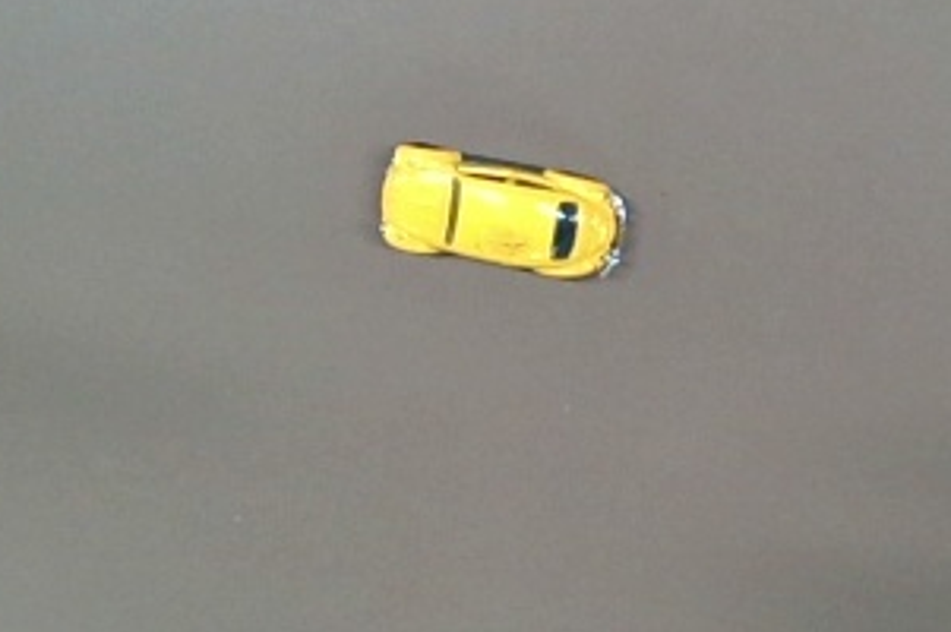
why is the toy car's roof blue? It's not blue, the roof is yellow.
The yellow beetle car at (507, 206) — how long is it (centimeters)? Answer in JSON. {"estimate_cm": 10.9}
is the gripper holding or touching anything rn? No gripper is visible in the photo, and nothing appears to be held.
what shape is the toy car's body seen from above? It's an elongated shape with rounded ends.
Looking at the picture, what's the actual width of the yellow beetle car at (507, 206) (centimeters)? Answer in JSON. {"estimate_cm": 4.5}
